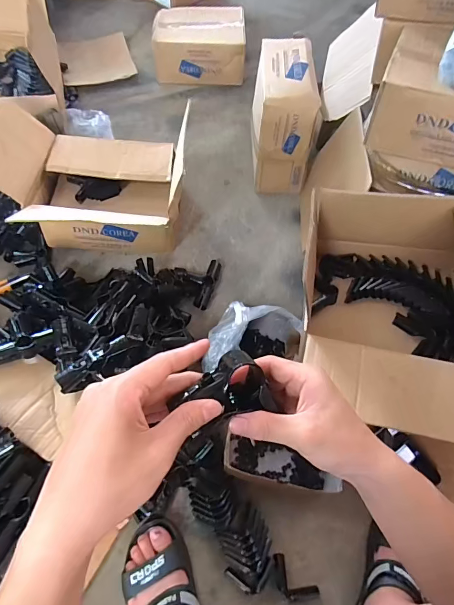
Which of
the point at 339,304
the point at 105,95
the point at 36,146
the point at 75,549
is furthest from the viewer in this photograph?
the point at 105,95

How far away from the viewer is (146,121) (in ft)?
4.22

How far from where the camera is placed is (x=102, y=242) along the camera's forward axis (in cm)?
93.4

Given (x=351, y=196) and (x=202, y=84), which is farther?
(x=202, y=84)

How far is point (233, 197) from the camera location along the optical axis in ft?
3.74

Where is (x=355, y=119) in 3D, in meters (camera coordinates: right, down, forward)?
(0.331, -0.469, 0.943)

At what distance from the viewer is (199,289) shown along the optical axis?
2.951 ft

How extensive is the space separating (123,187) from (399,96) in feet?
2.23

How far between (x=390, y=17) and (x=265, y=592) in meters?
1.25

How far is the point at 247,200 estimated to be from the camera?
1.14 meters

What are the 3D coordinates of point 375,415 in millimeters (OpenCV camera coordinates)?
(242, 185, 600)

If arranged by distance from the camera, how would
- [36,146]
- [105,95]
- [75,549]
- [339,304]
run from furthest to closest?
[105,95], [36,146], [339,304], [75,549]

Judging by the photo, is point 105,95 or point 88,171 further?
point 105,95

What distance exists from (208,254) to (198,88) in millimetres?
797

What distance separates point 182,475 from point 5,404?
0.33 m

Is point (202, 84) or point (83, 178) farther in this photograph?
point (202, 84)

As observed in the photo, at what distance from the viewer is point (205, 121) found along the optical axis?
1312mm

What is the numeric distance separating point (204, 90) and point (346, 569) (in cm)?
150.6

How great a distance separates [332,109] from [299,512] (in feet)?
3.86

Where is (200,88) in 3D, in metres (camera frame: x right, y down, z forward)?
(-0.100, -0.814, 1.395)

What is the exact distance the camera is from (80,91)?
1.34 m

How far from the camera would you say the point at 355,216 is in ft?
2.67

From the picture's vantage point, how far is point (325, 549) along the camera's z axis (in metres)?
0.67
